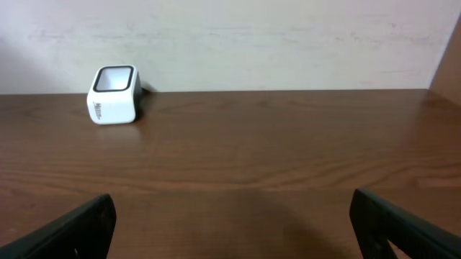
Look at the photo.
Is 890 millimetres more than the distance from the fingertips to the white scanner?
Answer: Yes.
